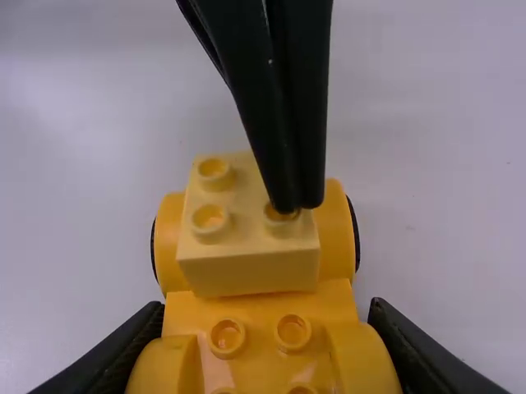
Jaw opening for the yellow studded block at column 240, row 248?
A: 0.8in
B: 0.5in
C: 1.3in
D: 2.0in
C
